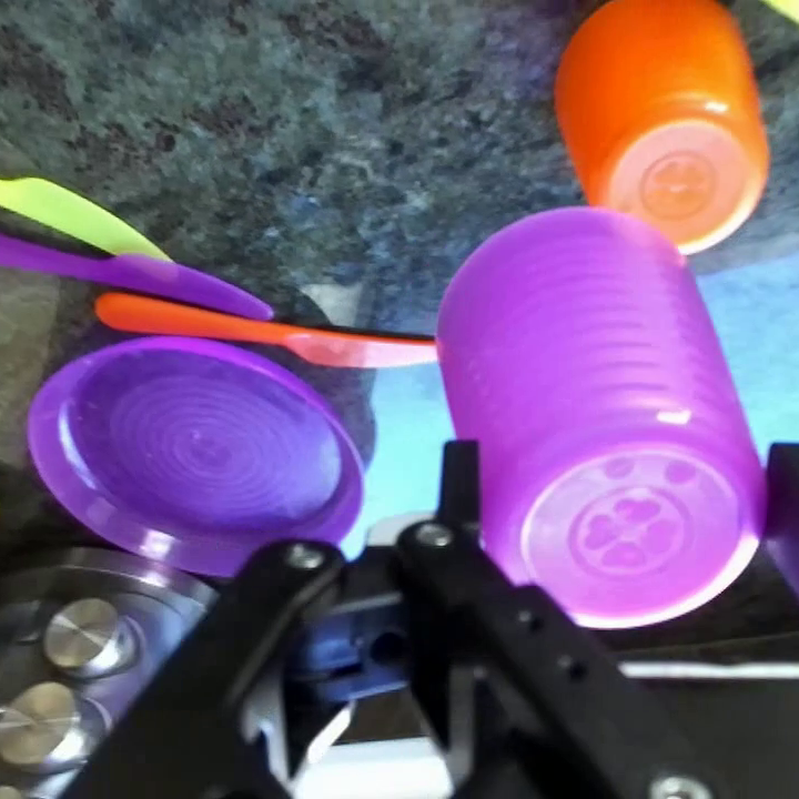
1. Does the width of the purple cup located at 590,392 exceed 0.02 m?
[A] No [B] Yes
B
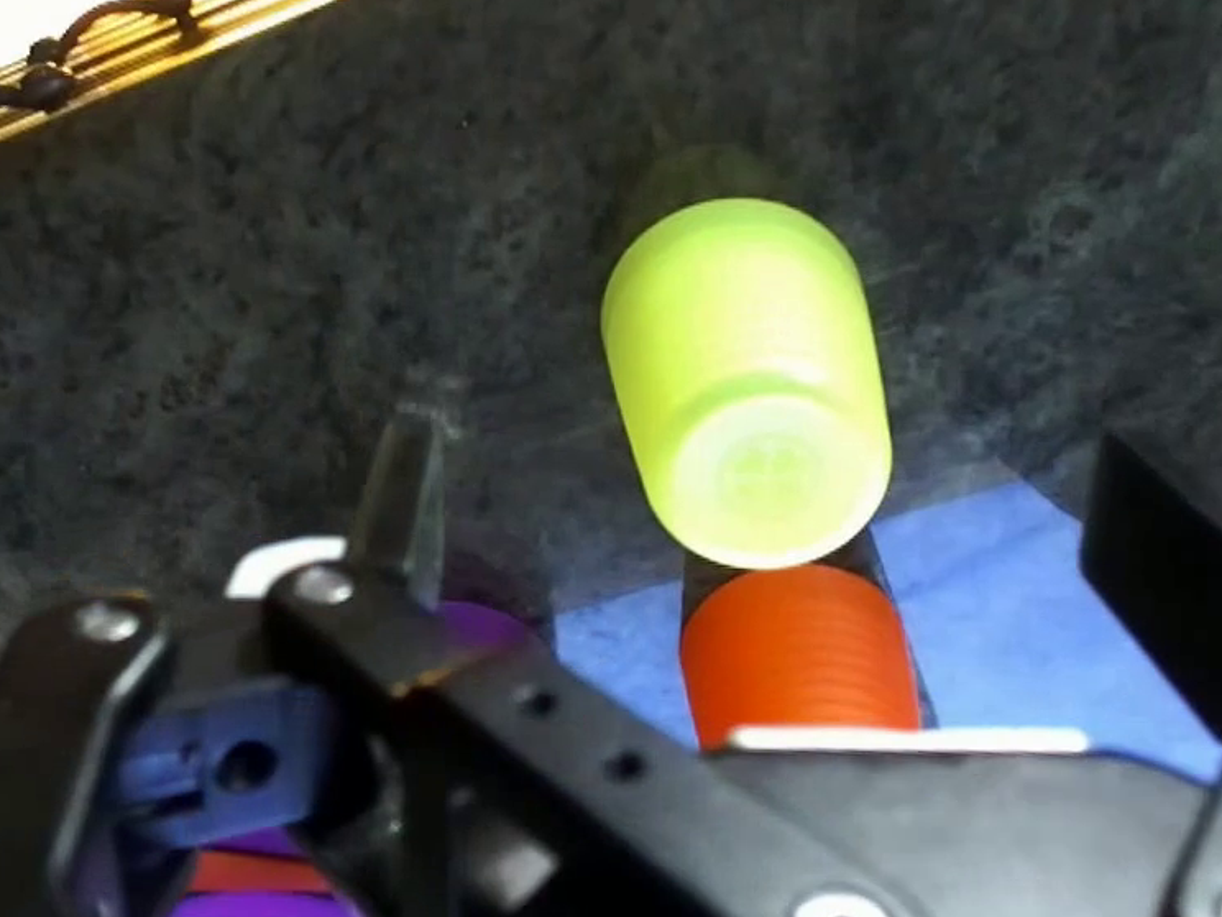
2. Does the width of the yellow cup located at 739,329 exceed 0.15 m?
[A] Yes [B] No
B
